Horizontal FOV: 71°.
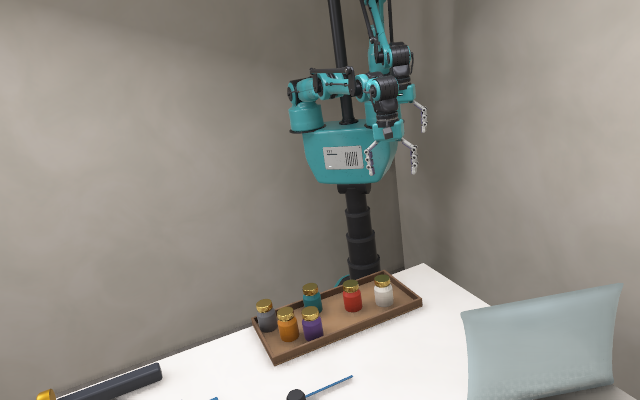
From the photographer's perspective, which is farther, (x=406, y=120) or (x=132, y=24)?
(x=406, y=120)

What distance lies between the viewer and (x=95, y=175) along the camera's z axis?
7.126 feet

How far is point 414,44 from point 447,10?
29.4 centimetres

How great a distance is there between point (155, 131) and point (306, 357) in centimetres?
147.6

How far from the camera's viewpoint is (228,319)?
265.7 cm

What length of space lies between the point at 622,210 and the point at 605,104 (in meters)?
0.35

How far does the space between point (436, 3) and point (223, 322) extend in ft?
6.66

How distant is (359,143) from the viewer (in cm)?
191.9

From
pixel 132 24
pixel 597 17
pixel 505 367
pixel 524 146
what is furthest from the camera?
pixel 132 24

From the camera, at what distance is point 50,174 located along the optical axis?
2095mm

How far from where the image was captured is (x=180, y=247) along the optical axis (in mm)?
2430

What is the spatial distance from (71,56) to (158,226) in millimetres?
889

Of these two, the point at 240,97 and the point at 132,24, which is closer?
the point at 132,24

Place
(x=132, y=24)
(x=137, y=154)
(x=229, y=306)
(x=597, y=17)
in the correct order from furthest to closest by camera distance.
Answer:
1. (x=229, y=306)
2. (x=137, y=154)
3. (x=132, y=24)
4. (x=597, y=17)

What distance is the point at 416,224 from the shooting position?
105.22 inches

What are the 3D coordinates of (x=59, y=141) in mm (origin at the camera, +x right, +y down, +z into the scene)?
(-1196, -269, 2075)

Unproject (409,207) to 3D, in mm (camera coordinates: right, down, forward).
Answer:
(534, 45, 2695)

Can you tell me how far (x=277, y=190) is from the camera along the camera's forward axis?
8.420 ft

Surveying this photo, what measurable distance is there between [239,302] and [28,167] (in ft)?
4.21

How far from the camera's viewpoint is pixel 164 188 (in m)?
2.32

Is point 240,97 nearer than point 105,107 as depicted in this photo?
No

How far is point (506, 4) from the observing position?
5.469 feet

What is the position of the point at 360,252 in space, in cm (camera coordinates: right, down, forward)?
(19.4, 25.1, 216.0)
